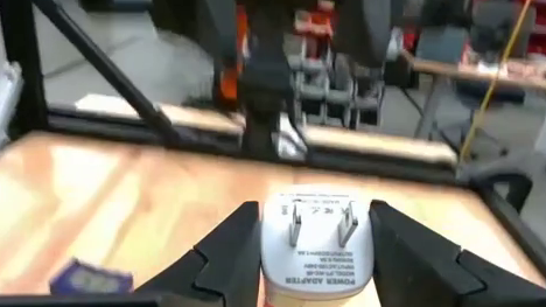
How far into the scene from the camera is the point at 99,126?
1.959 feet

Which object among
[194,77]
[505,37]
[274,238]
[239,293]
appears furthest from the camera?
[194,77]

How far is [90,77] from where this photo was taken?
296.8 cm

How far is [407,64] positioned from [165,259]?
77.31 inches

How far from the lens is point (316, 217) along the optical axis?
9.7 cm

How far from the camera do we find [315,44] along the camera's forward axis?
2.087m

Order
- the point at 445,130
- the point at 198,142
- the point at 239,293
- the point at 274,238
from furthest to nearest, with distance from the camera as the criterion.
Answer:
the point at 445,130, the point at 198,142, the point at 274,238, the point at 239,293

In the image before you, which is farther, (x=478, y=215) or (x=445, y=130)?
(x=445, y=130)

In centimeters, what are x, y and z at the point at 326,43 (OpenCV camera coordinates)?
(29.4, -60.6, 208.0)

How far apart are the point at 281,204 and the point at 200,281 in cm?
4.0

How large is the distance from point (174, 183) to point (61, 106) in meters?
0.278

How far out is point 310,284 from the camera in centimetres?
9.0

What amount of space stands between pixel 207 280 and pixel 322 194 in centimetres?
4.6

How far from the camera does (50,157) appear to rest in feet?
1.740

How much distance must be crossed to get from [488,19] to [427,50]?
93.1 centimetres

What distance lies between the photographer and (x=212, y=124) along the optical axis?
65.2 cm

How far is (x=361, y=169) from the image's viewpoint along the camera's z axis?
0.596 metres

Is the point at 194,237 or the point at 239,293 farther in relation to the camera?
the point at 194,237

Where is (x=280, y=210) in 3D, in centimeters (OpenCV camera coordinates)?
(0.2, 1.5, 9.8)

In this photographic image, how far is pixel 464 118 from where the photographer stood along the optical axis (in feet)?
10.507

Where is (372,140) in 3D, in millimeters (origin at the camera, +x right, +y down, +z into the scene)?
(187, -24, 704)

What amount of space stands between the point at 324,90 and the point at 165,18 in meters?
2.025

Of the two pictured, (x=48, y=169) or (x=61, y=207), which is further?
(x=48, y=169)
